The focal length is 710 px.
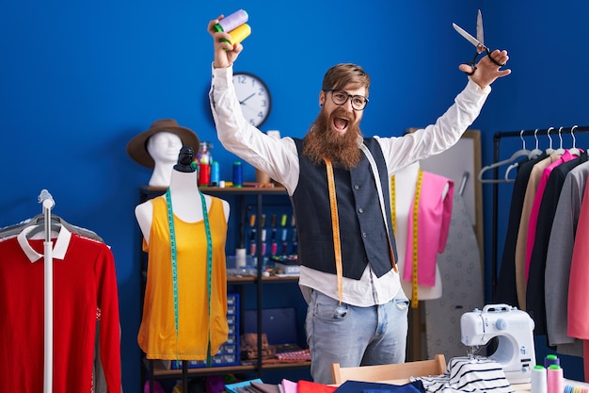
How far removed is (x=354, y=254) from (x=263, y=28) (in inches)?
89.6

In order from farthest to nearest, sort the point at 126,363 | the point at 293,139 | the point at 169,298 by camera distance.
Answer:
the point at 126,363 > the point at 169,298 > the point at 293,139

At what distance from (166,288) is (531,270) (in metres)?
1.85

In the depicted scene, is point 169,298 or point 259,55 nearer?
point 169,298

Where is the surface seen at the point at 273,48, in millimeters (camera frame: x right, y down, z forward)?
(-138, -963, 4621)

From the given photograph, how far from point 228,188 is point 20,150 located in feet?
4.06

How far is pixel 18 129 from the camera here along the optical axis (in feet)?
13.5

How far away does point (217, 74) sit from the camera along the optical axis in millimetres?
2535

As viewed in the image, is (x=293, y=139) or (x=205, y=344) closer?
(x=293, y=139)

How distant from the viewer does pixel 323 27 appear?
15.5 ft

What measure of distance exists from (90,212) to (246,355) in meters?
1.26

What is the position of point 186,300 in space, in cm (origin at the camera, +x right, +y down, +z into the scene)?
(-55, 53, 363)

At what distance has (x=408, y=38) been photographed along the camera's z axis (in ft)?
16.1

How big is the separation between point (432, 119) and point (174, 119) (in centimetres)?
178

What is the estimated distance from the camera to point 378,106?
4.83m

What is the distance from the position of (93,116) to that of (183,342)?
1.52 meters

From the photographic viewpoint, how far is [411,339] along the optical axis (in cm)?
469

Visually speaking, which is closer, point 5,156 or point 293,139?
point 293,139

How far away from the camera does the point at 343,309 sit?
2746 millimetres

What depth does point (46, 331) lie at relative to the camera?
10.2 ft

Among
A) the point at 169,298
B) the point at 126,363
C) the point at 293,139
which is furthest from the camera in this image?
the point at 126,363

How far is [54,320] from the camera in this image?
337cm

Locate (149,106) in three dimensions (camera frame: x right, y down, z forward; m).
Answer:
(-0.89, -0.55, 4.36)
